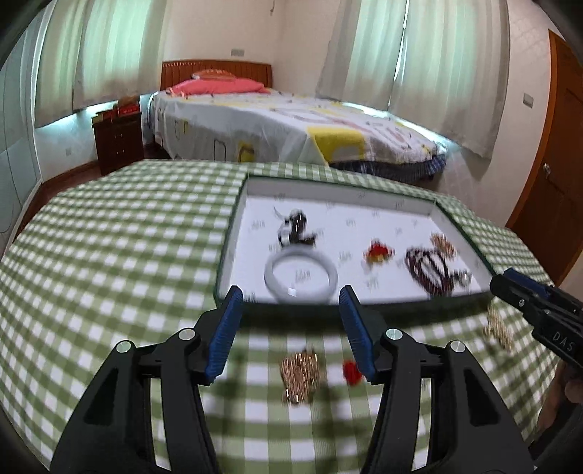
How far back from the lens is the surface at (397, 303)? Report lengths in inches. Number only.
6.3
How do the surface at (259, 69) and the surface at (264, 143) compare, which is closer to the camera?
surface at (264, 143)
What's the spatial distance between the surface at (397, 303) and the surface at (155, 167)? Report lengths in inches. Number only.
21.2
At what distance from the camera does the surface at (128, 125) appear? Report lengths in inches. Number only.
53.4
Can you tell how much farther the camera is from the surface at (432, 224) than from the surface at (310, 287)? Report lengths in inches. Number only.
5.3
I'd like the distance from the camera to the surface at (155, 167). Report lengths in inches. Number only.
17.3
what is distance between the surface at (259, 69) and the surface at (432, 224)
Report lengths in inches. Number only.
110.6
